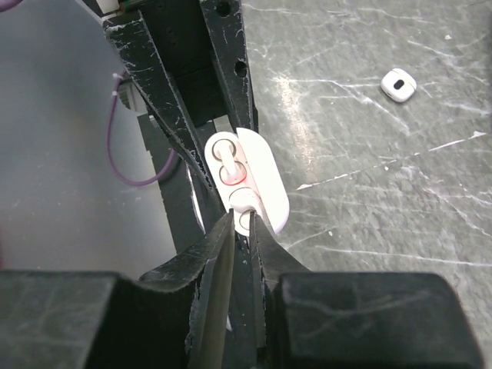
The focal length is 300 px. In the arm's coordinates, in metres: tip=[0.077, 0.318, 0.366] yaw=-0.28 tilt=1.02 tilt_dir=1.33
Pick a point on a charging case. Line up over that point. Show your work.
Charging case: pixel (257, 177)
Going straight down, the gripper lands at: (247, 221)
Gap right in the picture ≈ 0.007 m
Gap up in the picture ≈ 0.026 m
Picture right, in the arm's axes = (cos(yaw), sin(yaw)) = (cos(-0.28), sin(-0.28)) = (0.961, -0.276)
Picture up, in the arm's axes = (-sin(yaw), cos(yaw)) = (0.276, 0.961)
Move = gap right · picture right + gap up · picture up = 0.007 · (0.961, -0.276) + 0.026 · (0.276, 0.961) = (0.014, 0.023) m
Goal = tip + move = (0.077, 0.318) + (0.014, 0.023) = (0.091, 0.341) m
Length of the move = √(0.014² + 0.023²) = 0.027 m
Lined up before moving (within 0.02 m)? 0.027 ≥ 0.02, so no
